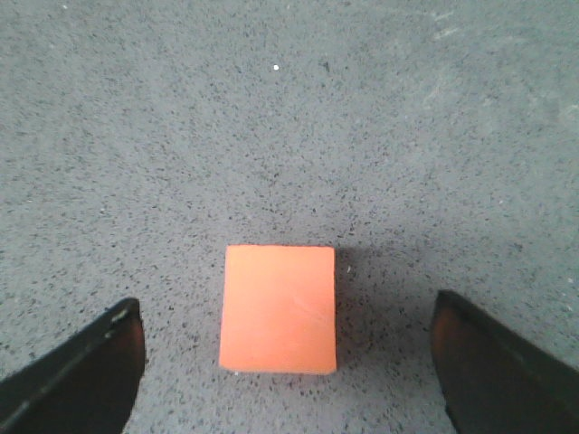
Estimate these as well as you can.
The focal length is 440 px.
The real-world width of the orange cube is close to 5.8 cm.
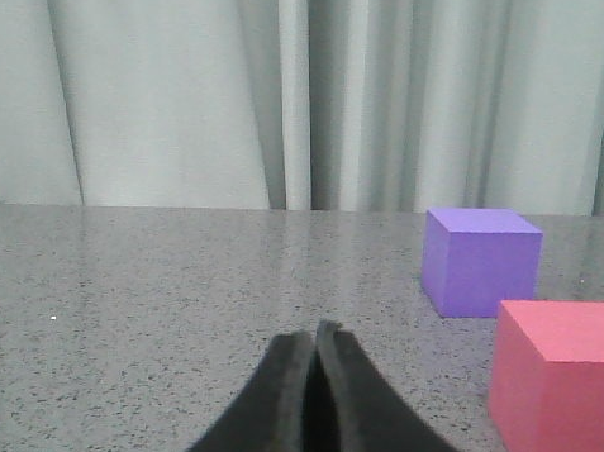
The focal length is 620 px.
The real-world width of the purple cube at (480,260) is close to 8.2 cm.
